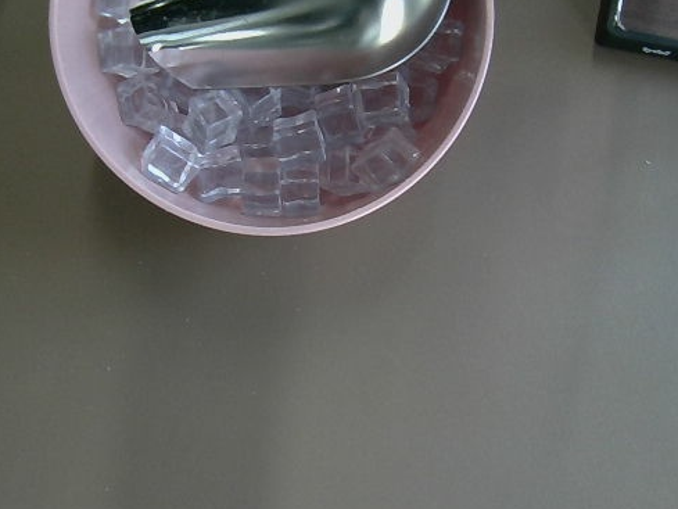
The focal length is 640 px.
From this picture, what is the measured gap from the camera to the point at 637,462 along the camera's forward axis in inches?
14.55

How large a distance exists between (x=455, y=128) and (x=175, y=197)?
0.135 metres

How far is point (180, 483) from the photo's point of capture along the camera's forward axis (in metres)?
0.367

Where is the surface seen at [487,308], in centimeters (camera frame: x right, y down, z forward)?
(8.7, 3.2, 37.7)

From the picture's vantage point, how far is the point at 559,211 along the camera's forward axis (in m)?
0.382

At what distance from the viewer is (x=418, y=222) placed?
0.381 meters

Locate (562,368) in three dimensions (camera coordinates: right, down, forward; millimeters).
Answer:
(130, 66, 374)

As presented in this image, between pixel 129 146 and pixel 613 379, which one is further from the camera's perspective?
pixel 613 379

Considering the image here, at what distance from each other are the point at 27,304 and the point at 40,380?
1.80 inches

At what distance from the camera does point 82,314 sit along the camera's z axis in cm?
37.5

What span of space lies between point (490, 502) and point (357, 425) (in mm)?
89

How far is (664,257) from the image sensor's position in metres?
0.380

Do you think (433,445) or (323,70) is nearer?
(323,70)

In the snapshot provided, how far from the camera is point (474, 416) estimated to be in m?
0.371

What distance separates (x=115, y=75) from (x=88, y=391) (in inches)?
7.10

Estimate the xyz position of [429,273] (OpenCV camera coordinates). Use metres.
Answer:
(0.053, 0.012, 0.378)

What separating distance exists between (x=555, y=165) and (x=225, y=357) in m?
0.225

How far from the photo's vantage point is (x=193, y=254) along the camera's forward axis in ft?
1.241

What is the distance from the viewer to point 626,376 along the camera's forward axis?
0.374 metres

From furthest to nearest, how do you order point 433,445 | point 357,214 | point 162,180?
point 433,445 > point 162,180 > point 357,214

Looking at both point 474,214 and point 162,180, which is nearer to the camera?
point 162,180

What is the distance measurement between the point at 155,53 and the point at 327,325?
0.567ft

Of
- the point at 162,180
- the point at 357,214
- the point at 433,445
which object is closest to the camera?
the point at 357,214
